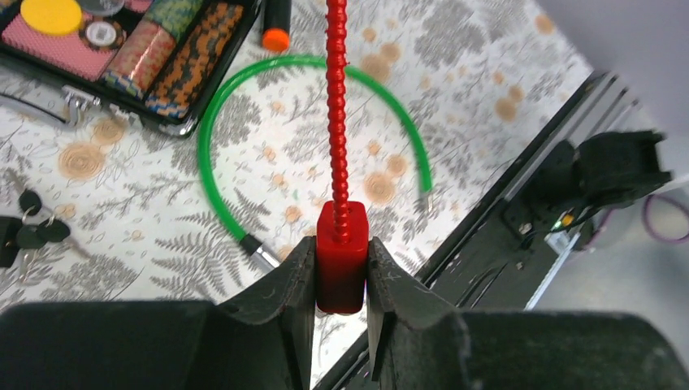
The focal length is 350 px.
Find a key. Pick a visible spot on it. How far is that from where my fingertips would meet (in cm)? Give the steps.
Where the fingertips would meet: at (341, 242), depth ≈ 14.9 cm
Key: at (54, 231), depth ≈ 32.3 cm
Forward = object depth - fingertip depth = 32.3 - 14.9 = 17.4 cm
Right of the fingertips ≈ -27.1 cm
Down from the fingertips ≈ 1.2 cm
Total distance = √(forward² + right² + down²) = √(17.4² + (-27.1)² + 1.2²) = 32.2 cm
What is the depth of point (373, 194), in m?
0.441
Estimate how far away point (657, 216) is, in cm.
59.0
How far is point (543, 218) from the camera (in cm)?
49.8
